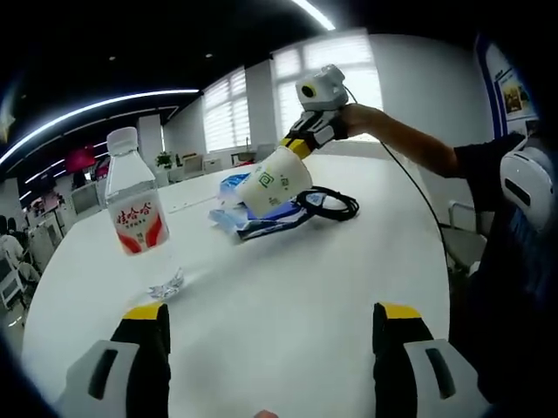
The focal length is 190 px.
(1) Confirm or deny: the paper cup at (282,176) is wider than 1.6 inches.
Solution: yep
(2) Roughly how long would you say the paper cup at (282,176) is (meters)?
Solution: 0.083 meters
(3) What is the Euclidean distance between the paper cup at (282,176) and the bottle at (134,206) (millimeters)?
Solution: 160 millimeters
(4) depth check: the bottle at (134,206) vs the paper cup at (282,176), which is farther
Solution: the paper cup
